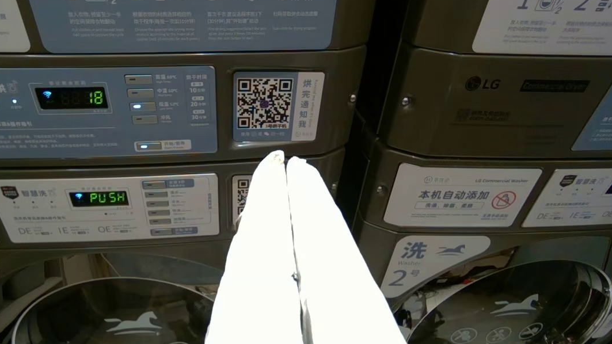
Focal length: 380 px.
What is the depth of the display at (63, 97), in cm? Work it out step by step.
Physical span ≈ 6.8 cm
Edges: (37, 98), (106, 97)
Span in pixels = √((106 - 37)² + (98 - 97)²) = 69 px
Depth = focal length × physical span / span in pixels = 380 × 6.8 / 69 = 37.4 cm
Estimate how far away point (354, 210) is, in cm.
59.5
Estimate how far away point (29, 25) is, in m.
0.34
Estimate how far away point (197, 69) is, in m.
0.38
